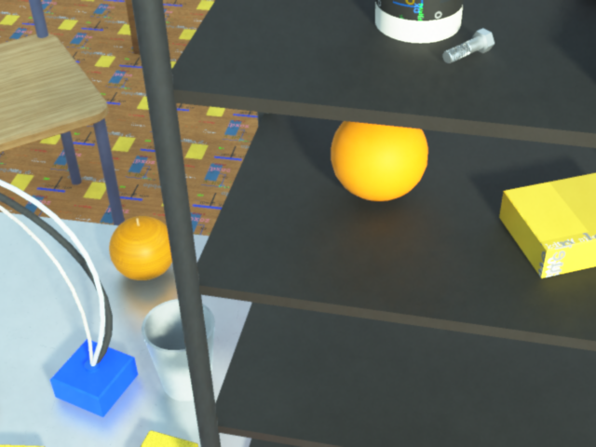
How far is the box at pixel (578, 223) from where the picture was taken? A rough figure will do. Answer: Approx. 25in
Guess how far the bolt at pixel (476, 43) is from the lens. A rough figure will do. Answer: Approx. 22in
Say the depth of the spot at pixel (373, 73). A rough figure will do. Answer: Approx. 22in
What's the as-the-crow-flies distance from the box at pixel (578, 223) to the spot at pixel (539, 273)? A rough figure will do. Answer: Approx. 2in
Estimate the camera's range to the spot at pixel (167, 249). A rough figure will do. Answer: Approx. 43in
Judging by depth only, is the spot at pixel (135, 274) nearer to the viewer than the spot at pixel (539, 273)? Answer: No
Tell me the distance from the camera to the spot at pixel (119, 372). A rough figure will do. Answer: Approx. 38in
